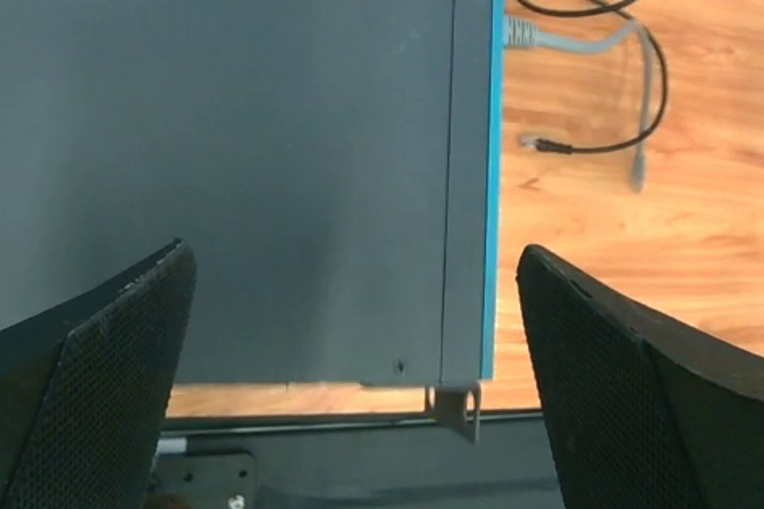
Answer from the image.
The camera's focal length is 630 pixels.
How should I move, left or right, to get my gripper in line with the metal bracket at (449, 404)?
right

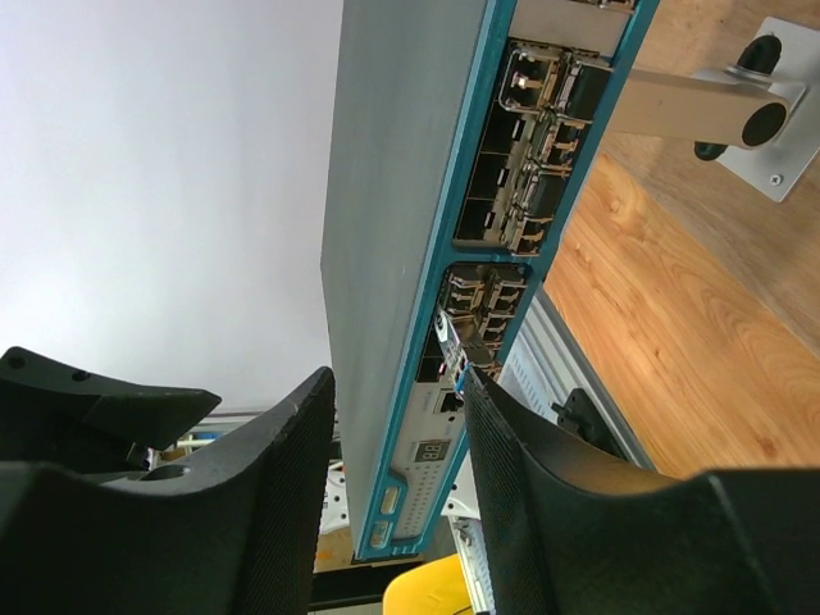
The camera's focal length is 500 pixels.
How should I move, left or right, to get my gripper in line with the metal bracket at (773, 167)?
right

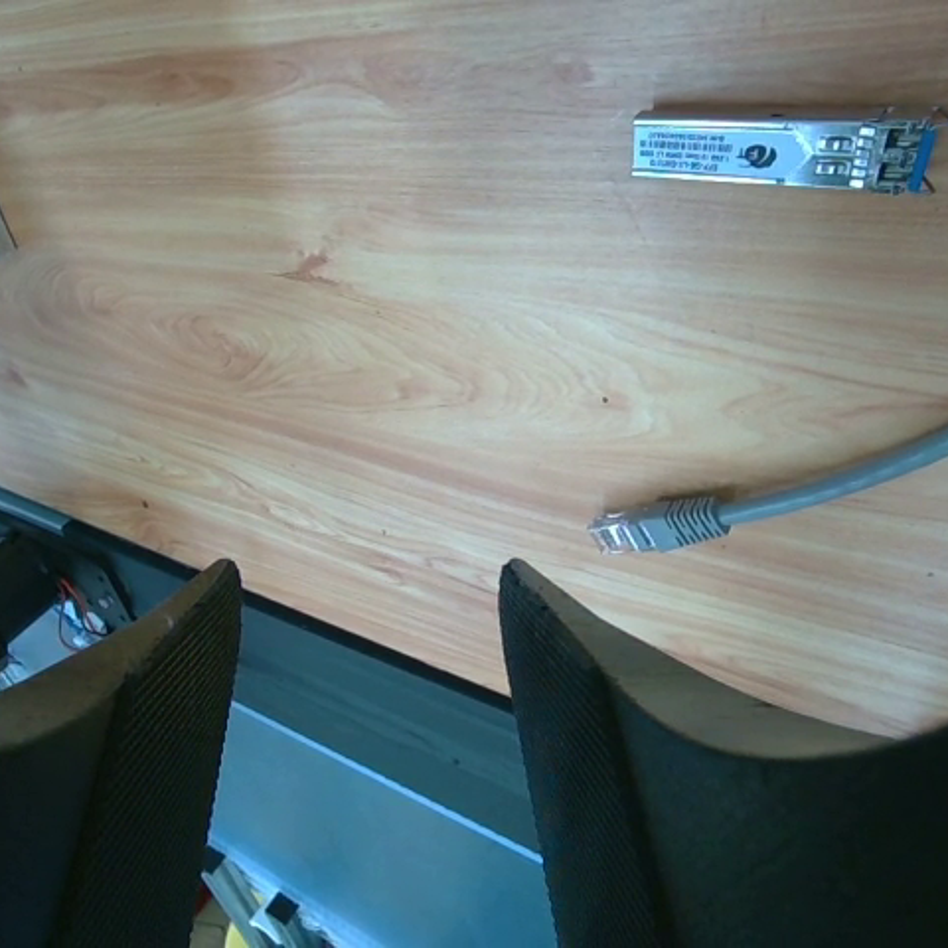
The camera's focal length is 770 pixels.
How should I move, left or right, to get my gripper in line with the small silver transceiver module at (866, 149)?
right

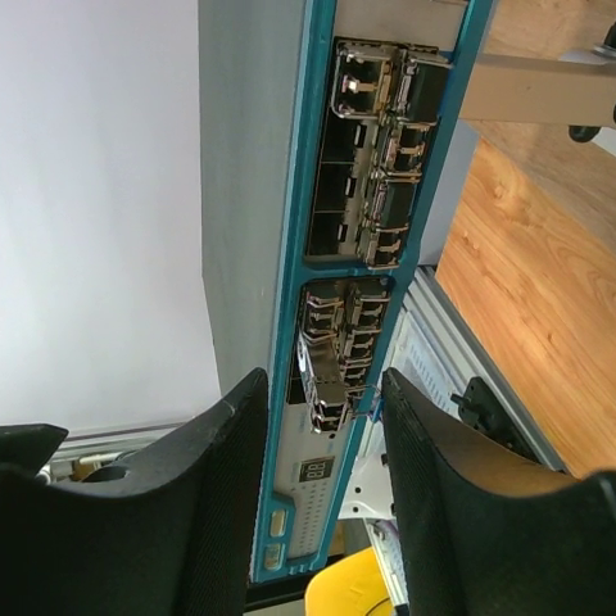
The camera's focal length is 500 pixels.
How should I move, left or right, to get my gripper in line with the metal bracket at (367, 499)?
right

